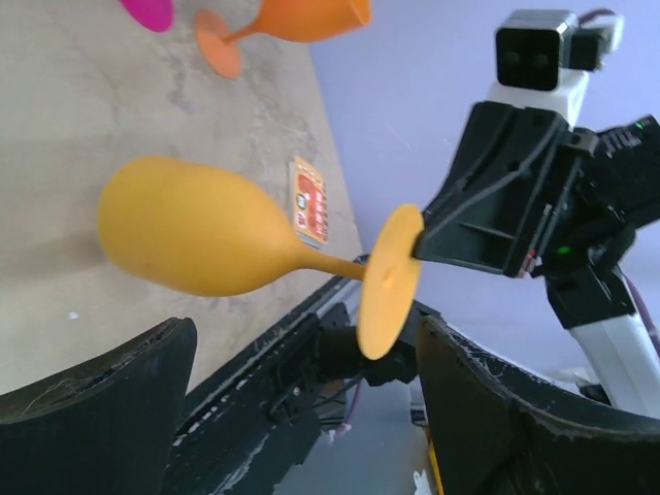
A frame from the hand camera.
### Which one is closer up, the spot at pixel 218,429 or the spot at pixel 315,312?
spot at pixel 218,429

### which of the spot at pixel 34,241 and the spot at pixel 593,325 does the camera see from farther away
spot at pixel 593,325

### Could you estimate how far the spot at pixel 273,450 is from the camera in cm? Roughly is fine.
44

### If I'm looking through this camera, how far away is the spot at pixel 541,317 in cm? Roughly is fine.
72

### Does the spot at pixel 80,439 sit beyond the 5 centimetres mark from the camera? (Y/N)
Y

